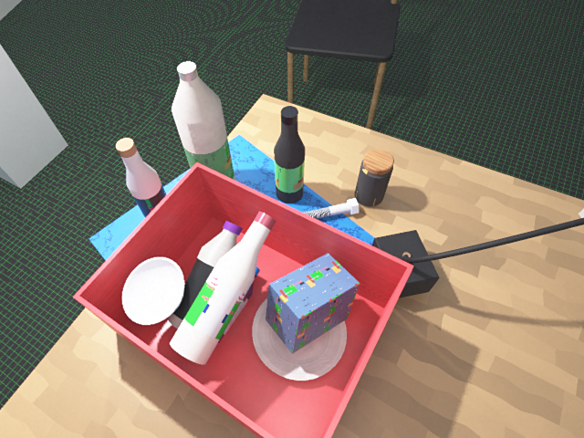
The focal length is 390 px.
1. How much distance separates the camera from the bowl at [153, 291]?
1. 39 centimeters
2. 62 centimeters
2
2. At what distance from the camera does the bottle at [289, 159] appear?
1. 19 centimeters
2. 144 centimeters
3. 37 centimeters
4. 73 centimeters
4
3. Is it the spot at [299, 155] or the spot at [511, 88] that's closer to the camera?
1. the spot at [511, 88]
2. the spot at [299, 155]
2
